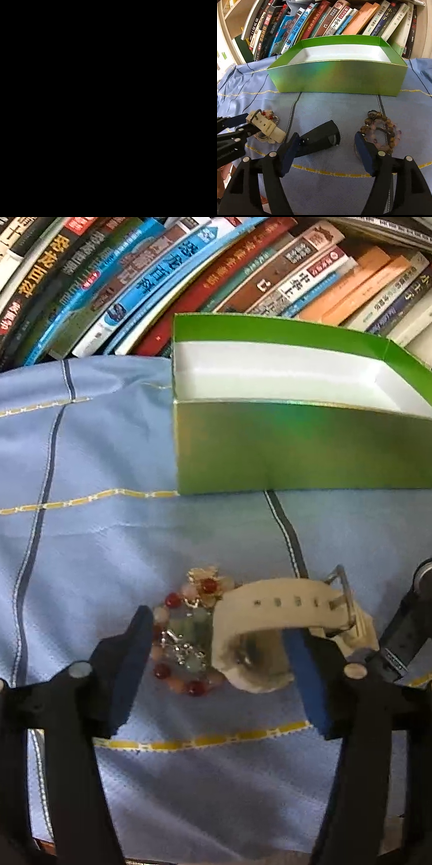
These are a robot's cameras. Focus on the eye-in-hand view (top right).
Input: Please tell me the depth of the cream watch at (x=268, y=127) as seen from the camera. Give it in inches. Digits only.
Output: 5.1
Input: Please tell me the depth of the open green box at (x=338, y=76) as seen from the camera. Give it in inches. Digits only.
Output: 6.6
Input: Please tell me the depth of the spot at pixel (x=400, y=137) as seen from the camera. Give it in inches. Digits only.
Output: 4.8
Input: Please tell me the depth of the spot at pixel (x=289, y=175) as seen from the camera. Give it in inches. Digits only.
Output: 4.7
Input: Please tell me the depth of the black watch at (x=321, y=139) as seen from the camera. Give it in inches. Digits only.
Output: 4.6
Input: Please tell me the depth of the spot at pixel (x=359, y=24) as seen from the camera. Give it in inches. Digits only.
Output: 8.8
